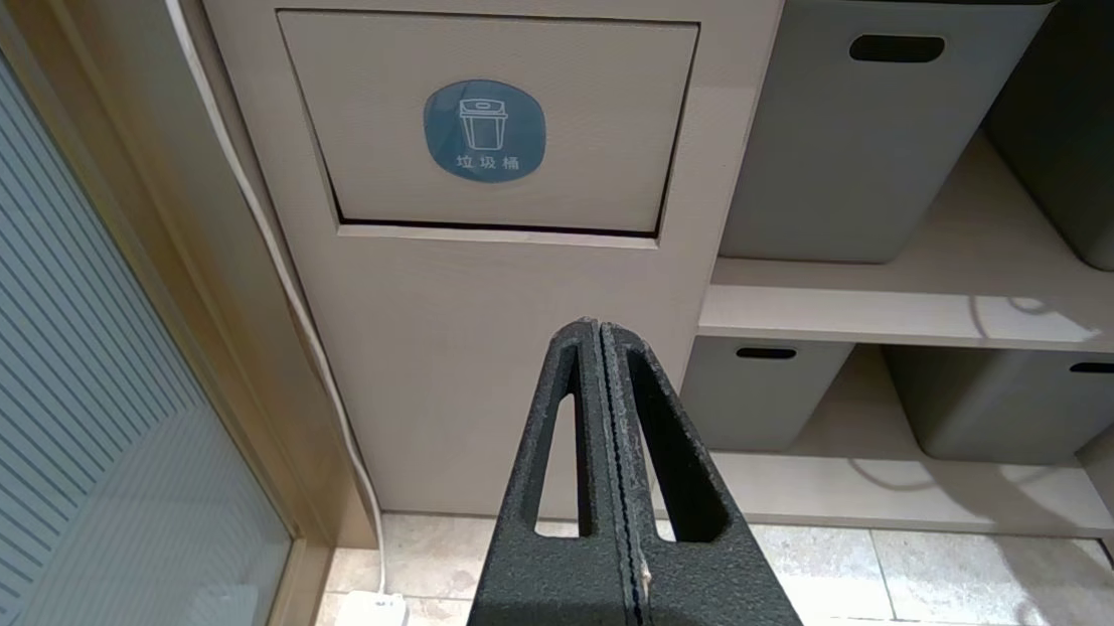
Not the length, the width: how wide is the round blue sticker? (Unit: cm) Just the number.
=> 9.9
